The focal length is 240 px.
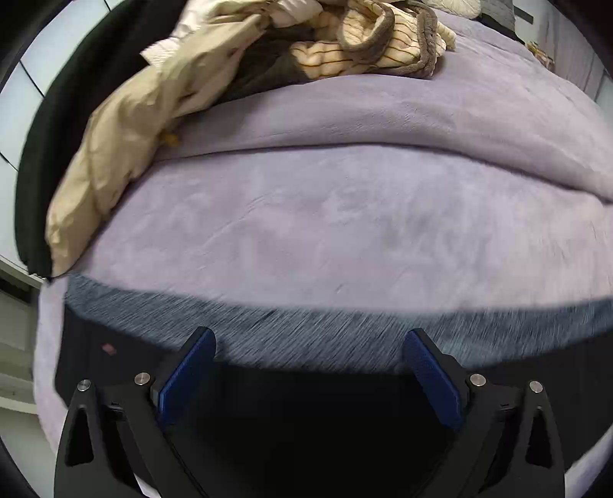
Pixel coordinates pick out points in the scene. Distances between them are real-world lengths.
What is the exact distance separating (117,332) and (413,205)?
0.730 ft

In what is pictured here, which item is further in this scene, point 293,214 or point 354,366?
point 293,214

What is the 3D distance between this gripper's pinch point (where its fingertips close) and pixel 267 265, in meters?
0.039

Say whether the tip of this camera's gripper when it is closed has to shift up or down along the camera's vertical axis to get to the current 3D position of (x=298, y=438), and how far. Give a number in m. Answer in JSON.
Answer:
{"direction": "down", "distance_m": 0.051}

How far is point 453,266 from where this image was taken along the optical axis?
0.110m

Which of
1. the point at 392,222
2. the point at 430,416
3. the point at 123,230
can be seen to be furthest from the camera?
the point at 123,230

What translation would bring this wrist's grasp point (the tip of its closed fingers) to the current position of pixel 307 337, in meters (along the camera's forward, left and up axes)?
(-0.019, 0.000, -0.003)

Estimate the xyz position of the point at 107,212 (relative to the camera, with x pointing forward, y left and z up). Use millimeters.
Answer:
(176, 208, 51)

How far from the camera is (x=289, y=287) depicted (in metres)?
0.124

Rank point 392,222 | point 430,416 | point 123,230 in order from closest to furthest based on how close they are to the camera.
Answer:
point 430,416, point 392,222, point 123,230

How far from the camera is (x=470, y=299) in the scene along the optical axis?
0.102m

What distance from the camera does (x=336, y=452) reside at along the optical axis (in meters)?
0.085

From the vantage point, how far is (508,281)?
0.323ft

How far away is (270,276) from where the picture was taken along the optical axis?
12.8 centimetres

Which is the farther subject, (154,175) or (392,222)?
(154,175)

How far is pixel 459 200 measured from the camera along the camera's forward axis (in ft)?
0.405

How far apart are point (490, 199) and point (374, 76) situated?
0.482ft

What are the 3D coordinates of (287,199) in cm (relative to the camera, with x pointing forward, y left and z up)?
(14.7, 1.3, 3.9)

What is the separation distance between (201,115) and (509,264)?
0.882 feet

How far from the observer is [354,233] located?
0.422 ft

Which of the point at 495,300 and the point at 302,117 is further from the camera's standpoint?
the point at 302,117

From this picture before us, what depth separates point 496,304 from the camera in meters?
0.097

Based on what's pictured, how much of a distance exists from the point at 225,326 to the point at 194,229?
0.075 m

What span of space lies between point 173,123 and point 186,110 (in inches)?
1.03

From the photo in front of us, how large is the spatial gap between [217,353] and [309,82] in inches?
9.38

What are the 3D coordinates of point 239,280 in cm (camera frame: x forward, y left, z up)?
(13.1, 3.9, -1.1)

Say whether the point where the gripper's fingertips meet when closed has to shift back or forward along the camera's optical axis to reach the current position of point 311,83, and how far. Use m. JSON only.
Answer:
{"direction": "forward", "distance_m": 0.037}
